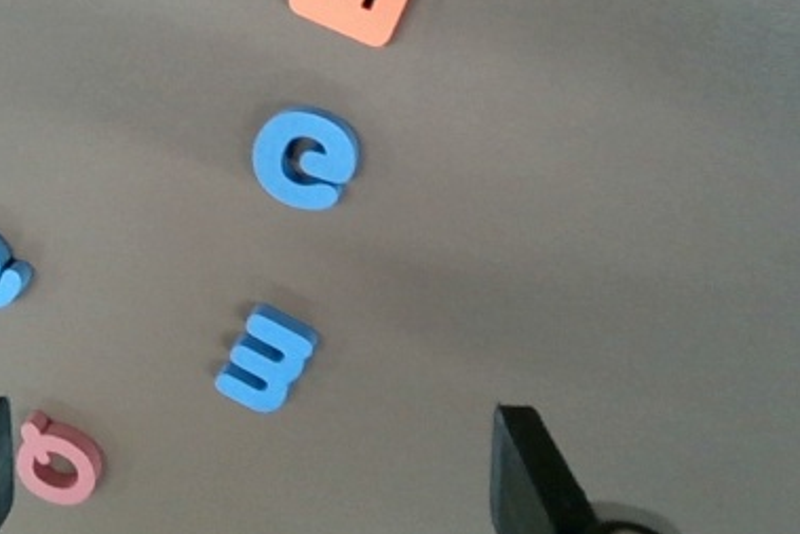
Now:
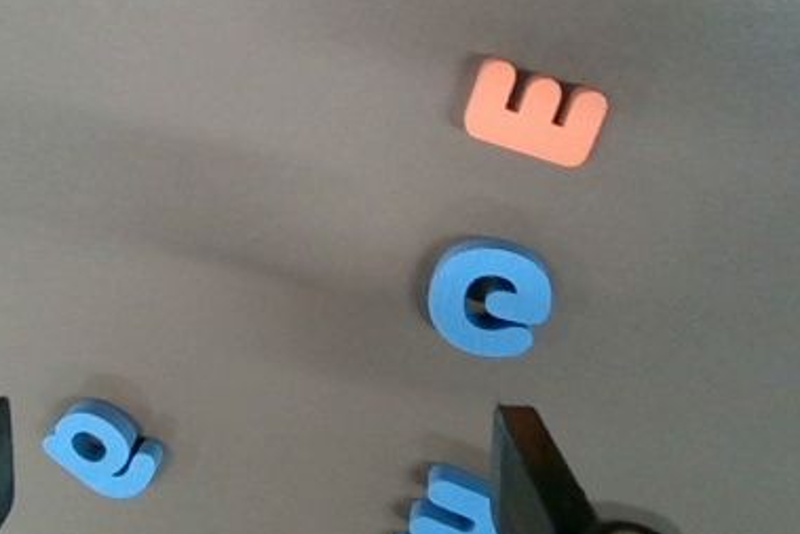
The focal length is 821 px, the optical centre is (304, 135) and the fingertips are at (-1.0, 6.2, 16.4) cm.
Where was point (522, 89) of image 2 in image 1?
out of view
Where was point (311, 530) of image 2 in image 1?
[150, 352]
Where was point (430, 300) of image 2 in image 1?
[254, 154]
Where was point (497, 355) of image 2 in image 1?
[307, 208]
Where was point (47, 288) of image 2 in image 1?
out of view
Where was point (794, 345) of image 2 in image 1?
[561, 224]
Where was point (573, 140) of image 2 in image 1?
[377, 23]
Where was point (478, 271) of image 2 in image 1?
[295, 132]
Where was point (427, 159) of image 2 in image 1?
[258, 30]
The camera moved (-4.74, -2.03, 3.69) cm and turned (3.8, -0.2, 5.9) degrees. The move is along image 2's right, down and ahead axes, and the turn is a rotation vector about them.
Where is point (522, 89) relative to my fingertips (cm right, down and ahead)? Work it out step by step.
Match in image 1: out of view, so can't triangulate
Estimated depth: about 20.7 cm
Right of the camera = (x - centre x) * depth / focal length = (522 - 304) * 20.7 / 821 = 5.5 cm
Down from the camera = (y - centre y) * depth / focal length = (89 - 135) * 20.7 / 821 = -1.2 cm
Offset = (right, down, depth) - fingertips = (5.5, -1.2, 20.7) - (-1.0, 6.2, 16.4) = (6.5, -7.4, 4.3) cm
Between the fingers? no
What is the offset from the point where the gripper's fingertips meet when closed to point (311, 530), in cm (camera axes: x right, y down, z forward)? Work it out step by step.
Match in image 1: (150, 352)
Lens distortion: small
Without the rotation = (150, 352) rotated by (-3.8, 0.2, -5.9) degrees = (176, 426)
Disparity in x = 176 - 311 = -135 px
Pixels from centre = 176 - 304 = -128 px
Depth = (focal length * move right - pixels from centre * move ahead) / disparity = (821 * (-4.74) - (-128) * 3.69) / (-135) = (-3891.54 - (-472.32)) / (-135) = -3419.22 / (-135) = 25.3 cm
Right of the camera = (x - centre x) * depth / focal length = (311 - 304) * 25.3 / 821 = 0.2 cm
Down from the camera = (y - centre y) * depth / focal length = (530 - 135) * 25.3 / 821 = 12.2 cm
Offset = (right, down, depth) - fingertips = (0.2, 12.2, 25.3) - (-1.0, 6.2, 16.4) = (1.2, 6.0, 8.9) cm
Between the fingers? no
